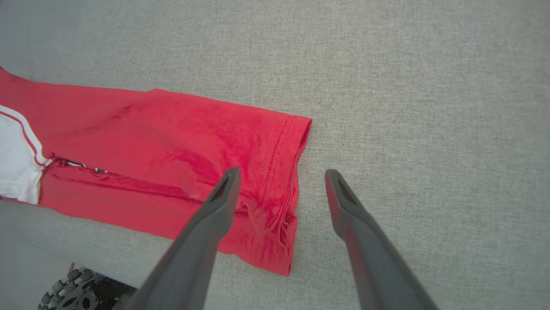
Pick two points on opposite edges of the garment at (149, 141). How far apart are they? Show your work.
Real size ~ 14.4 cm
Endpoints: (133, 229), (160, 89)
Apparent size = sqrt((160 - 133)**2 + (229 - 89)**2) = 143 px
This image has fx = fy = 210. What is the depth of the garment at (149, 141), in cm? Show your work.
Depth = focal length * real size / apparent size = 210 * 14.4 / 143 = 21.1 cm
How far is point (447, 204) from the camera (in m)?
0.154
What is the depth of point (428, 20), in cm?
17.6
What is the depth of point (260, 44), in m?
0.205
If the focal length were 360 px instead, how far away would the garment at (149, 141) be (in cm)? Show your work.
Depth = focal length * real size / apparent size = 360 * 14.4 / 143 = 36.3 cm
